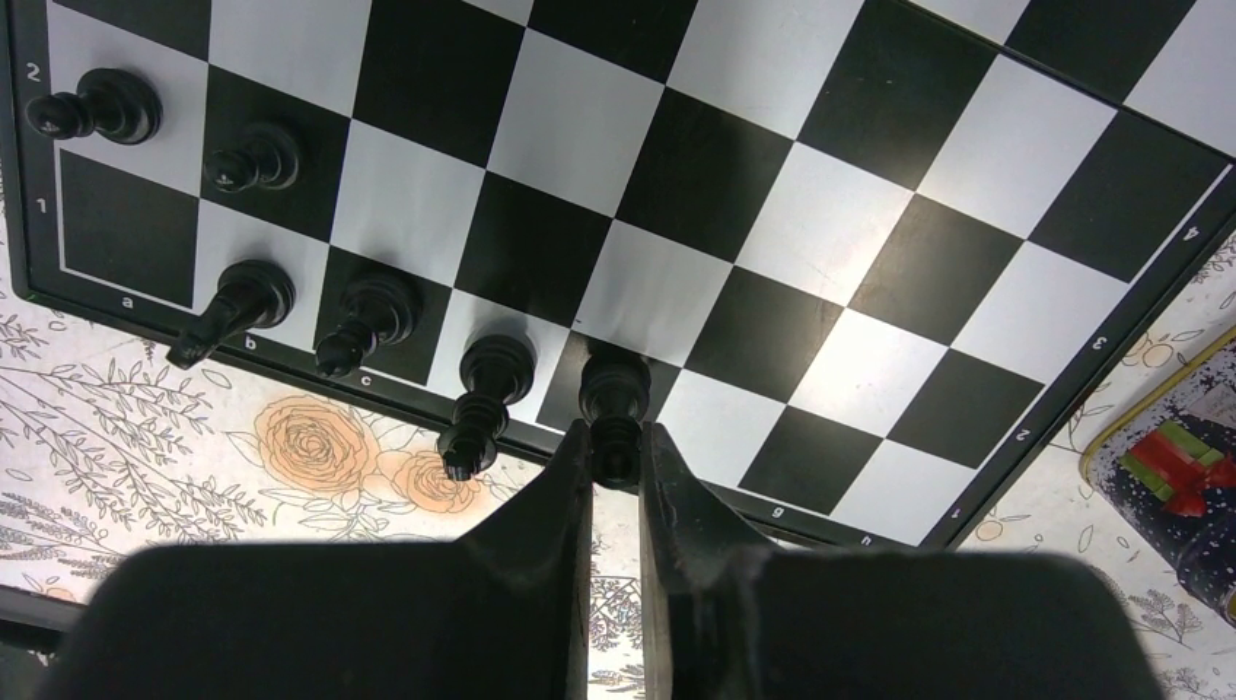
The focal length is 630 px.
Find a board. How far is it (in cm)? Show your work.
Position in the image: (873, 203)
Endpoints: (15, 273), (1188, 273)
Size in the image = 1188 − 15 = 1173 px
True size ≈ 29.6 cm
Depth = focal length × true size / size in the image = 630 × 29.6 / 1173 = 15.9 cm
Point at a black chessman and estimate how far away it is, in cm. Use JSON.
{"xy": [114, 110], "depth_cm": 13.3}
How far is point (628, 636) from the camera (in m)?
0.247
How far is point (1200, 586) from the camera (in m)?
0.162
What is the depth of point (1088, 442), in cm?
20.0
